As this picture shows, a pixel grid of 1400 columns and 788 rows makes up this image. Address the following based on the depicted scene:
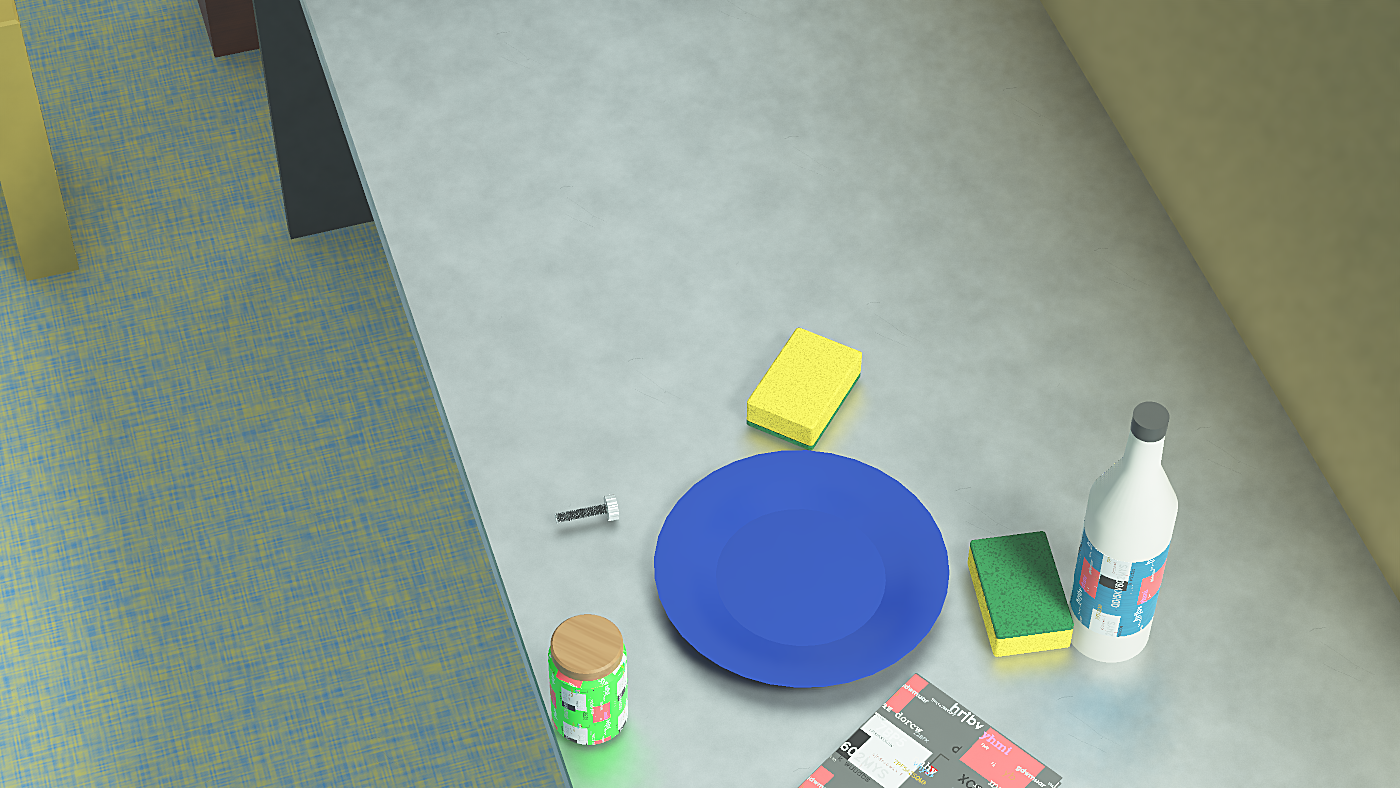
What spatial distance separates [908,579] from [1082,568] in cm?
18.3

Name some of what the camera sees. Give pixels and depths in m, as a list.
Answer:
- plate [801, 568]: 2.520 m

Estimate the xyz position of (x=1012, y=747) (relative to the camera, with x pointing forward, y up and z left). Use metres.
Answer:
(2.389, -0.308, -0.272)

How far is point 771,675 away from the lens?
7.957 feet

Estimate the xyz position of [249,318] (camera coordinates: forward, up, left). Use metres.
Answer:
(3.790, 0.104, 0.623)

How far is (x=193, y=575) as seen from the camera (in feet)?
11.50

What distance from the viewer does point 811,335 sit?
8.737 ft

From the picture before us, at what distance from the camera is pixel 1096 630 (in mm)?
2429

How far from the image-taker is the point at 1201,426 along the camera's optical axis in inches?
103.87

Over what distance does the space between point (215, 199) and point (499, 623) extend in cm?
86.5

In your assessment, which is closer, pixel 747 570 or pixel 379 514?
pixel 747 570

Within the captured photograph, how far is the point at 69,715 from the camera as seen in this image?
11.043 feet

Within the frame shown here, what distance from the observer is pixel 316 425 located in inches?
144.37

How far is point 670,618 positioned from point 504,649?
1004mm

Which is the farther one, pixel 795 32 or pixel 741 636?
pixel 795 32

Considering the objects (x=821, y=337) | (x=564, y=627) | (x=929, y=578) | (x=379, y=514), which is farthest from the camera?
(x=379, y=514)

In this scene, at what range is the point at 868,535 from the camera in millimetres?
2545

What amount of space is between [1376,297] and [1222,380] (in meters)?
0.29
